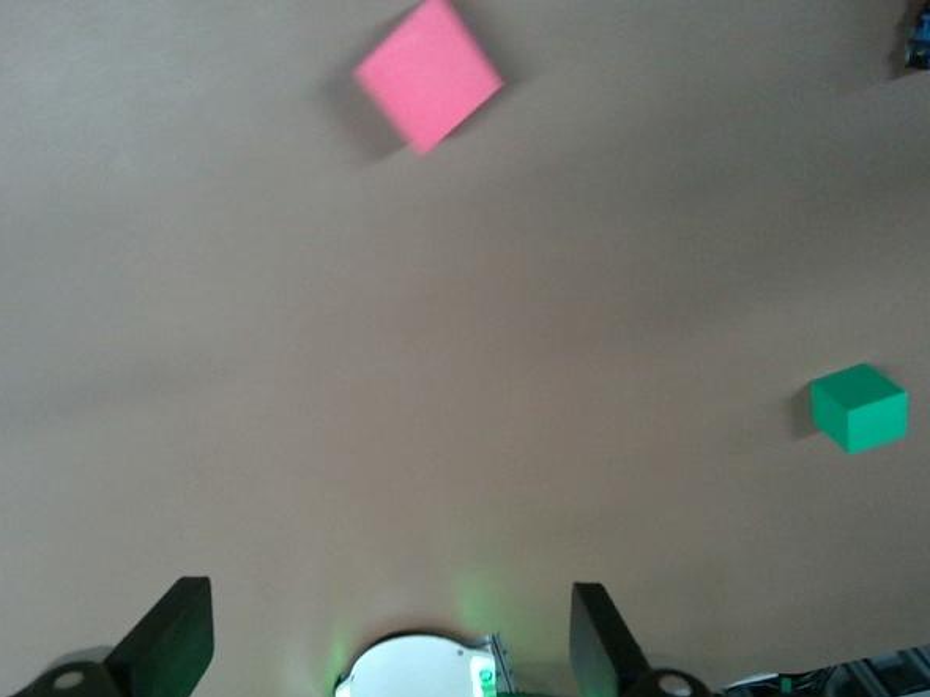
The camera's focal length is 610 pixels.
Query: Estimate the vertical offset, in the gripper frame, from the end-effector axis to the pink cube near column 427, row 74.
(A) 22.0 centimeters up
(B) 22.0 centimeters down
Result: (A)
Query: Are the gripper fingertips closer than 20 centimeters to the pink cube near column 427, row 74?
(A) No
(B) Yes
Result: (A)
